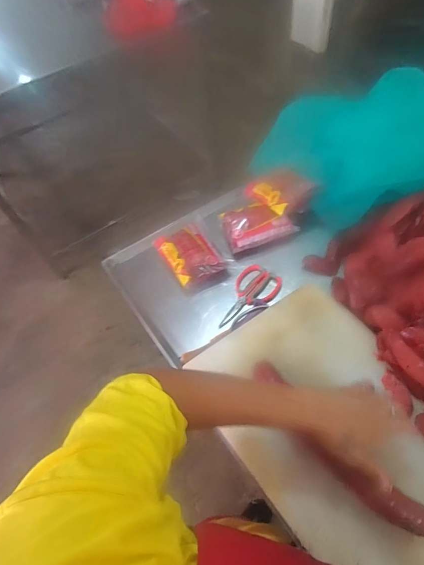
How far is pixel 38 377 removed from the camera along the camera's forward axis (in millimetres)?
1558

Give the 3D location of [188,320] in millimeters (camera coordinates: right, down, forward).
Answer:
(-41, 73, 599)

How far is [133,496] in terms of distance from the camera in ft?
0.620

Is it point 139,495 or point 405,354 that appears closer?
point 139,495

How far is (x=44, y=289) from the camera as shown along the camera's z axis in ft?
5.974

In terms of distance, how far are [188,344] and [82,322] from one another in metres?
1.279

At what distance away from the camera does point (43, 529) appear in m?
0.154

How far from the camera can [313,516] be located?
36.1 cm

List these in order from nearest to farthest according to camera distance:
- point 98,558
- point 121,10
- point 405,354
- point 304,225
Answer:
point 98,558
point 405,354
point 304,225
point 121,10

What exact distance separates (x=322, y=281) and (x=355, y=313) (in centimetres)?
10.4

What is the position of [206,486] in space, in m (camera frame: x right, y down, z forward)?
(-0.022, 0.781, 1.137)

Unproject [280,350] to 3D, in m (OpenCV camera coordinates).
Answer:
(0.113, 0.112, 0.501)

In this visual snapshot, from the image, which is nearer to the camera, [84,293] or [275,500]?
[275,500]

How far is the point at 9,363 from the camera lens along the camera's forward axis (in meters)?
1.597

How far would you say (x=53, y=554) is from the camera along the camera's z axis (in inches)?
5.63

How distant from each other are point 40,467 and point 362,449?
31.0cm

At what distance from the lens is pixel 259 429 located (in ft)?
1.416

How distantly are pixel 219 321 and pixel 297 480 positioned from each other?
0.293 m

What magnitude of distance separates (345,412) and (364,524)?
17.0cm

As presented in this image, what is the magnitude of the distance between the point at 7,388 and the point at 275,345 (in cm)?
152.1

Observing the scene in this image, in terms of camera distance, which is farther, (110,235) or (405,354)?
(110,235)

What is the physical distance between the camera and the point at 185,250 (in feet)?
2.104

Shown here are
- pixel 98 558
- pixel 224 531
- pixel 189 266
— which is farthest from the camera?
pixel 189 266
